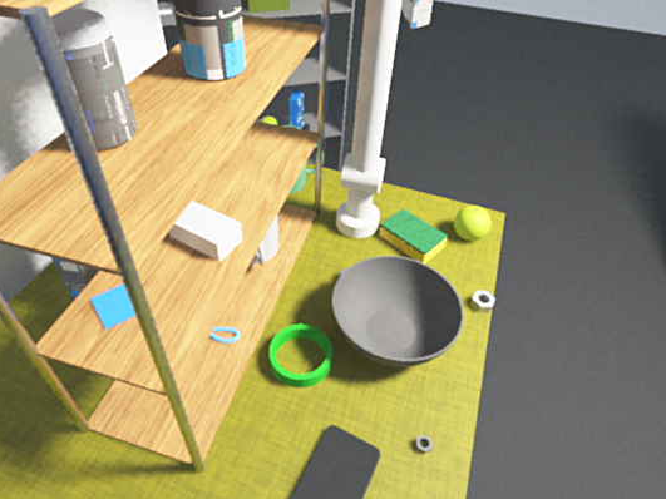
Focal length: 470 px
* **depth reading for point (x=370, y=317):** 30.2 inches
* **larger camera distance the block at (x=207, y=231) or the can at (x=208, y=20):** The block
* **proximity winner point (x=297, y=454) vs the tile at (x=113, y=306):** The tile at (x=113, y=306)
* **point (x=419, y=186) minus point (x=247, y=283) depth:** 66.0 inches
